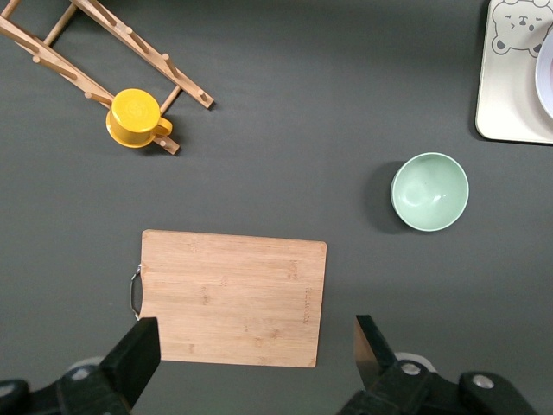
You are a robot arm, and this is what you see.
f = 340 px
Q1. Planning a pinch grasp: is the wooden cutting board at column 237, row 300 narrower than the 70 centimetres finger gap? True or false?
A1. true

